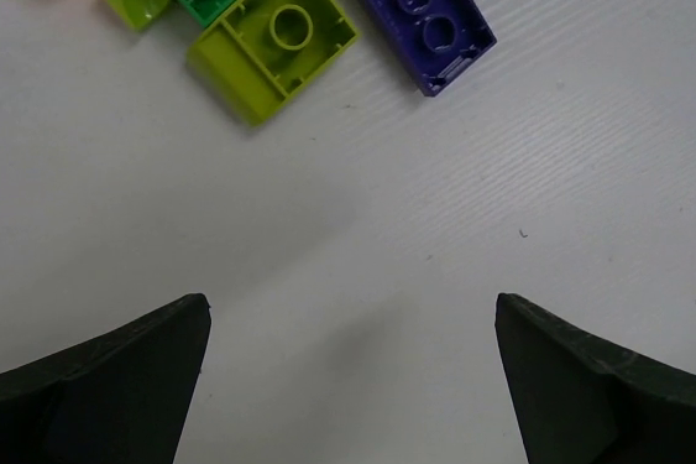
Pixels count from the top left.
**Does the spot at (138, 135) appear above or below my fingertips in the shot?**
above

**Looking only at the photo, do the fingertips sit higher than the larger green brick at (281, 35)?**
no

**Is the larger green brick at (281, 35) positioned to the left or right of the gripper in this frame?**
left

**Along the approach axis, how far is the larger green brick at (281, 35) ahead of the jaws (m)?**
around 0.070 metres

